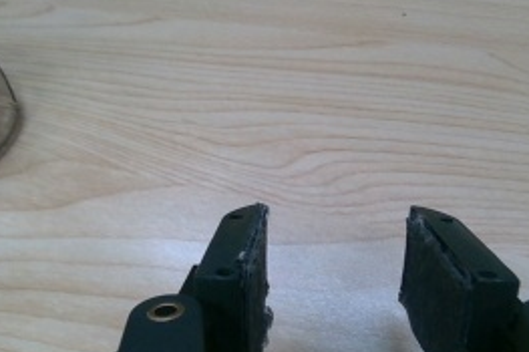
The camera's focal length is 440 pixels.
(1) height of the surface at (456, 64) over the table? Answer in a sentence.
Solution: It's 0 millimeters up.
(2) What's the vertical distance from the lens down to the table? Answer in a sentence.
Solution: It's 117 millimeters up.
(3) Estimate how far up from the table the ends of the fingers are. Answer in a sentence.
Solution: I'd estimate 20 millimeters.
